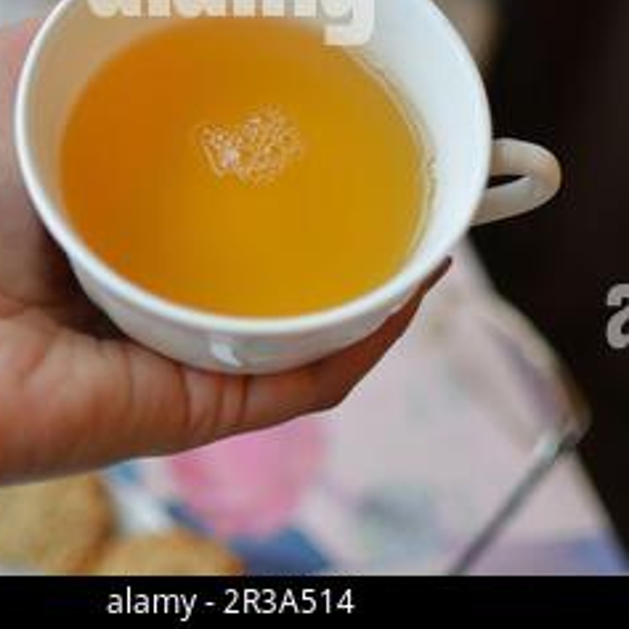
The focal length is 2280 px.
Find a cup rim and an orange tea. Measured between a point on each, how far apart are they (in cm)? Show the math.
Cup rim: pixel (248, 322), depth ≈ 47.5 cm
Orange tea: pixel (245, 168), depth ≈ 50.5 cm
Gap across the image ≈ 3.0 cm
Depth gap = 50.5 − 47.5 = 3.0 cm
Distance = √(gap across the image² + depth gap²) = √(3.0² + 3.0²) = 4.2 cm
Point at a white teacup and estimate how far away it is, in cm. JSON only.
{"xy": [410, 75], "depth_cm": 51.4}
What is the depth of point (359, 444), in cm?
69.1
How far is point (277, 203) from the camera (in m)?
0.503
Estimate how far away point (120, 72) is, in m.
0.518
